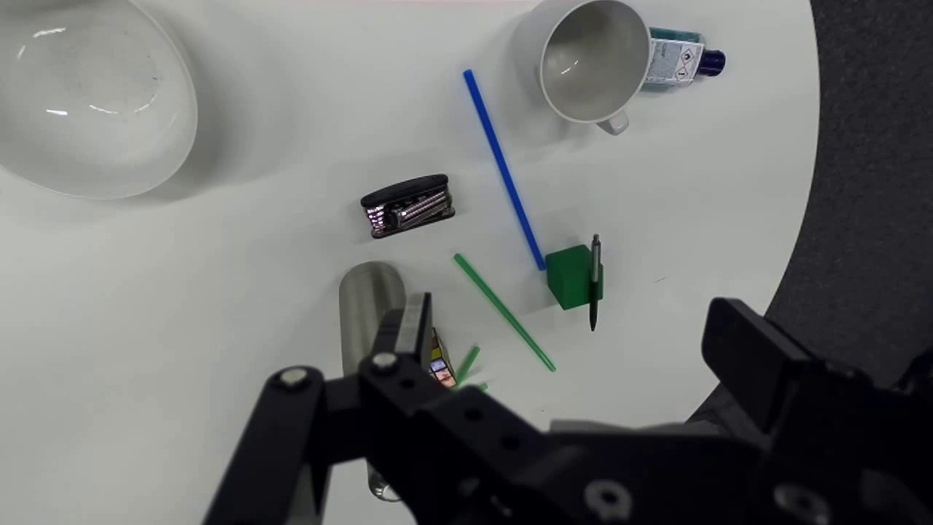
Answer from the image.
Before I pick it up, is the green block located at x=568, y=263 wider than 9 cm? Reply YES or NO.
NO.
